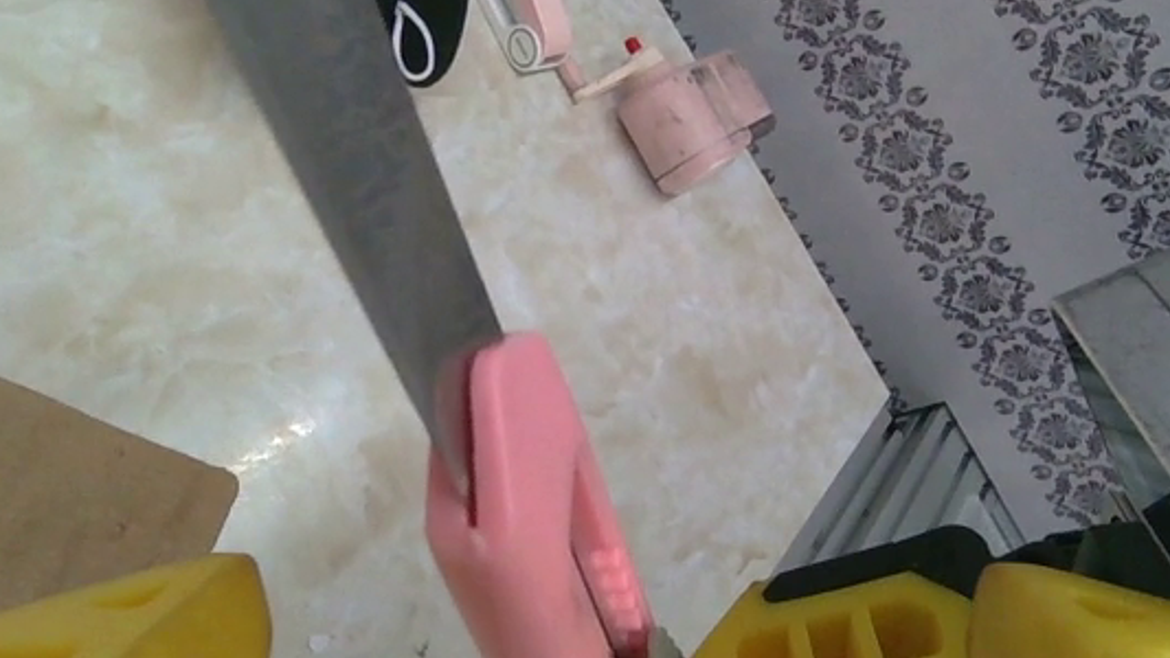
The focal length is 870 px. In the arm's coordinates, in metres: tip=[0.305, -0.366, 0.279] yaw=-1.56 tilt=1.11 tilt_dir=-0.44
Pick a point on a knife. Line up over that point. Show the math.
Knife: pixel (525, 538)
Spot straight below the gripper: (612, 604)
Gap right in the image ≈ -0.023 m
Gap up in the image ≈ 0.002 m
Image right, in the arm's axes = (cos(yaw), sin(yaw)) = (cos(-1.56), sin(-1.56)) = (0.011, -1.000)
Image up, in the arm's axes = (-sin(yaw), cos(yaw)) = (1.000, 0.011)
Move = gap right * image right + gap up * image up = -0.023 * (0.011, -1.000) + 0.002 * (1.000, 0.011) = (0.002, 0.023) m
New position = tip + move = (0.305, -0.366) + (0.002, 0.023) = (0.307, -0.343) m
Length of the move = sqrt(0.002^2 + 0.023^2) = 0.023 m
Already lined up (within 0.02 m)? 0.023 >= 0.02, so no
